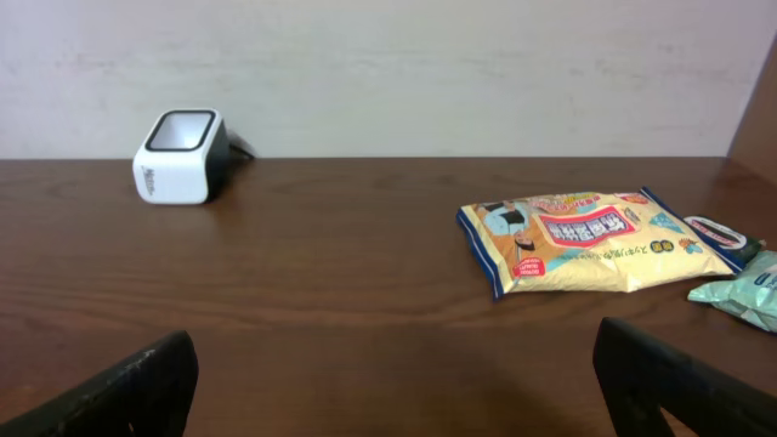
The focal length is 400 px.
### Which way should the end effector shift to line up with the yellow snack packet seen at column 583, row 237, left or right?
A: right
B: left
A

### How far forward along the approach axis does the white barcode scanner seen at column 179, row 158 sit relative to the gripper's fingertips?
A: 37.0 cm
B: 12.2 cm
C: 21.3 cm
A

### How far left or right should I steer the arm to line up with the white barcode scanner seen at column 179, row 158?
A: right 24.2 cm
B: left 24.2 cm
B

### What is the fingertip distance to the pale green packet seen at column 743, row 288?
A: 37.0 cm
B: 21.9 cm
A

